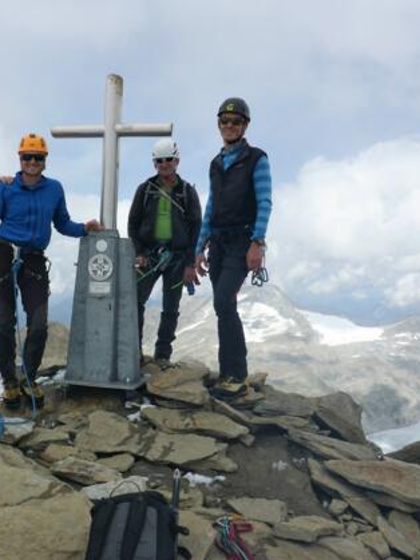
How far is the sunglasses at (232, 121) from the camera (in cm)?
393.0
